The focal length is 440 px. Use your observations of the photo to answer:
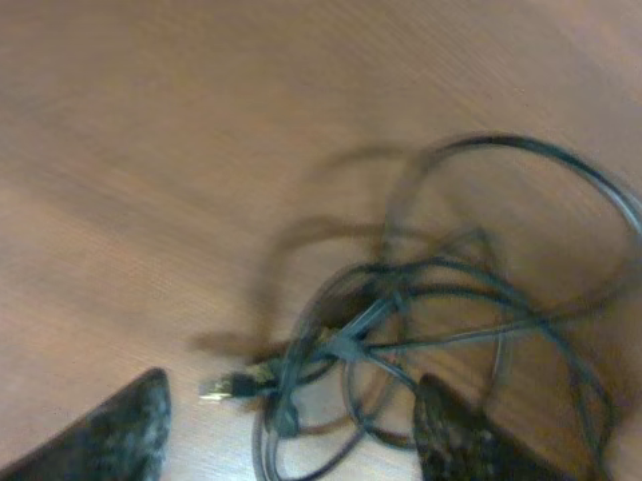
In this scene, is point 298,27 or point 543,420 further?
point 543,420

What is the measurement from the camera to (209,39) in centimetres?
24.5

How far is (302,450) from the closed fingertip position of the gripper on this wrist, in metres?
0.224

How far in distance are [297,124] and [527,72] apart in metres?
0.180

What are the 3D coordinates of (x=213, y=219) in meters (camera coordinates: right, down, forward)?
(-0.064, -0.012, 0.256)

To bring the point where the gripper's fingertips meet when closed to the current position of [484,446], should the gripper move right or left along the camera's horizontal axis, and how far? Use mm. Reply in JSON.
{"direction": "right", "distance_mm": 30}

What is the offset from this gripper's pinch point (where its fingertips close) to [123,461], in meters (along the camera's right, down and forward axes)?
(-0.025, 0.001, -0.029)

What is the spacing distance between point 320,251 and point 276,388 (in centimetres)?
9.3

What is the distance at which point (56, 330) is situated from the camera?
233 millimetres

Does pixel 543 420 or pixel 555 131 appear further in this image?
pixel 543 420

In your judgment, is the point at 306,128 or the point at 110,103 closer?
the point at 110,103

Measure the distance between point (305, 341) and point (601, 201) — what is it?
26.4 cm

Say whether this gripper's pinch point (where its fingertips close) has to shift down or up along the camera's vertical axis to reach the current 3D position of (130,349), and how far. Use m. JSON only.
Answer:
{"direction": "down", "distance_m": 0.030}

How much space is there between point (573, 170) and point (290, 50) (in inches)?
9.31

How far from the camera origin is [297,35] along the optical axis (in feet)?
0.860

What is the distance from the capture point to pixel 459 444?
0.074 m

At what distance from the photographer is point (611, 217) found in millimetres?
362

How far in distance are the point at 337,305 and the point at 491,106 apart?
178mm

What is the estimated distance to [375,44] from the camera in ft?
0.916

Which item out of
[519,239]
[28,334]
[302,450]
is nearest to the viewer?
[28,334]

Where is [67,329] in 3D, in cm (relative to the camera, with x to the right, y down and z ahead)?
(-14.2, 5.0, 23.5)

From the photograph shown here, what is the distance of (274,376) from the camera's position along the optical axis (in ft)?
0.915

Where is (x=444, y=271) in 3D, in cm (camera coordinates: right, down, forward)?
(8.8, 2.2, 31.4)

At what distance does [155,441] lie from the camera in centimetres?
8.2

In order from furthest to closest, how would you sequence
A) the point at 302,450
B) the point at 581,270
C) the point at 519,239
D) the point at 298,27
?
the point at 581,270, the point at 519,239, the point at 302,450, the point at 298,27

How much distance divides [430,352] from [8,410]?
10.46 inches

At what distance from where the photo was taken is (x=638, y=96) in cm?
35.8
